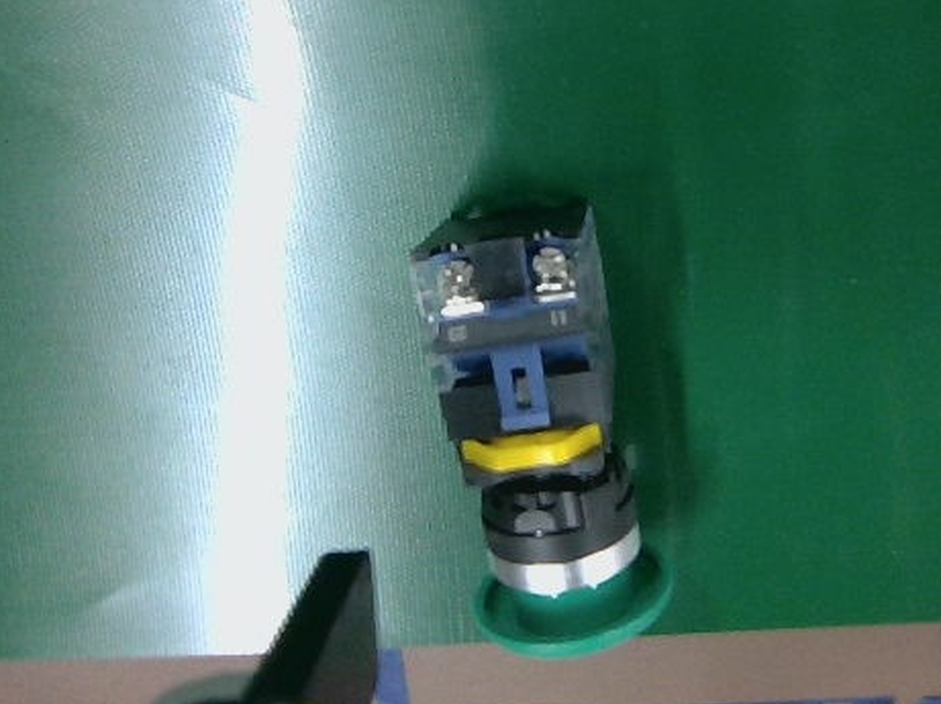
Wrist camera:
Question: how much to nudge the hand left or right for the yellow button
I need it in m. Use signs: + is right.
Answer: -0.025

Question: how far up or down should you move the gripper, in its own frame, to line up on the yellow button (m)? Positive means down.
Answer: -0.018

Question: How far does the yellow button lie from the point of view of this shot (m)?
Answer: 0.163

